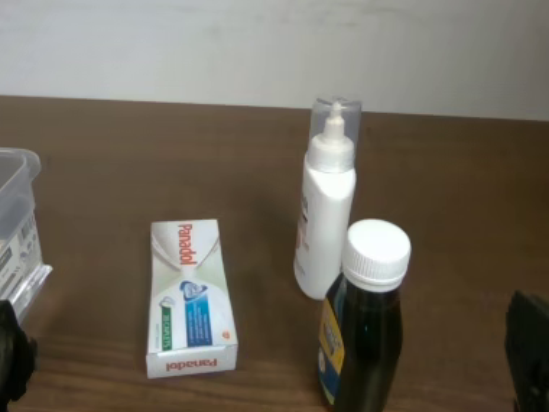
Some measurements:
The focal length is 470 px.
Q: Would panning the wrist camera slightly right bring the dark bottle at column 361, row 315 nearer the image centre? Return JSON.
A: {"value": "yes"}
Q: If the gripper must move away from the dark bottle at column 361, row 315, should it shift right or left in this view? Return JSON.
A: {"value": "left"}
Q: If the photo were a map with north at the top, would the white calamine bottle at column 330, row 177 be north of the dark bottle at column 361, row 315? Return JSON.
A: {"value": "yes"}
